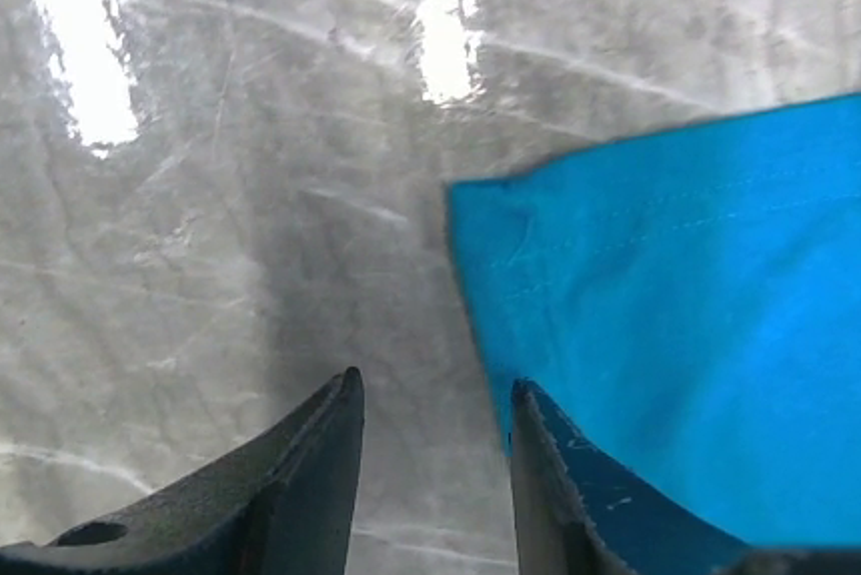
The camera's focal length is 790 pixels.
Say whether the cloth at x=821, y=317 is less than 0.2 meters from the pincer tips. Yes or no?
yes
